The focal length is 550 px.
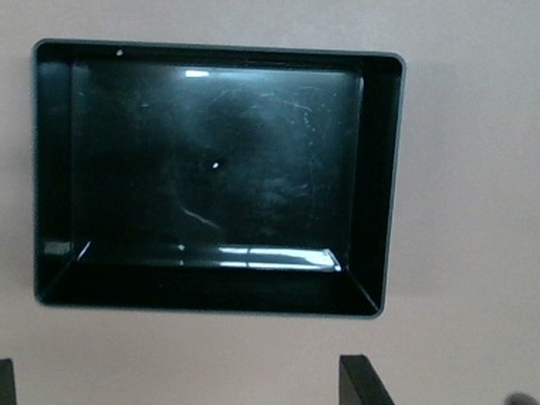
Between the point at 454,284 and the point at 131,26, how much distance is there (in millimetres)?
450

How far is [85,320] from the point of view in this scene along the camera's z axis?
608 mm

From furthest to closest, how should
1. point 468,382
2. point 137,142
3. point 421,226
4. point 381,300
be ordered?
point 468,382 → point 421,226 → point 137,142 → point 381,300

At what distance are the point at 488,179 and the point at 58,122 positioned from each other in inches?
17.95

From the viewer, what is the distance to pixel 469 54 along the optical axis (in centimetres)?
58.7

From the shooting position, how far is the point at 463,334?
2.143 ft

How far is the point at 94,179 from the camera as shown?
1.889ft

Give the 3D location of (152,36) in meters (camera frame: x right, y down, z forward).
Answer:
(-0.122, -0.173, 0.552)

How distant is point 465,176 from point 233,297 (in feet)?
0.928

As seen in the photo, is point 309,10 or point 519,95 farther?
point 519,95

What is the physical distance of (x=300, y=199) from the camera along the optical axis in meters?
0.602

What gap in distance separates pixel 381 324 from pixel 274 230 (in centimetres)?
16.3

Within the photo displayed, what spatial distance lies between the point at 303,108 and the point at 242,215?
0.431 ft

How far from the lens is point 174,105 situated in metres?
0.568

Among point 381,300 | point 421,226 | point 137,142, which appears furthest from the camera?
point 421,226

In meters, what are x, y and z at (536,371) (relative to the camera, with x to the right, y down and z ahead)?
(0.301, 0.191, 0.671)

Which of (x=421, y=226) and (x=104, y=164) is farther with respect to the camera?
(x=421, y=226)

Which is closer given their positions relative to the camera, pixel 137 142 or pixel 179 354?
pixel 137 142

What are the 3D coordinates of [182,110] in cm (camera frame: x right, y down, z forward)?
(-9.2, -9.8, 57.0)

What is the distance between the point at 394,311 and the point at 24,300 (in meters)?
0.413

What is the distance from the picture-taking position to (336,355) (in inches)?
25.37

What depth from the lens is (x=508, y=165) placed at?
0.616m

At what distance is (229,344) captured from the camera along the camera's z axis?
0.630 meters
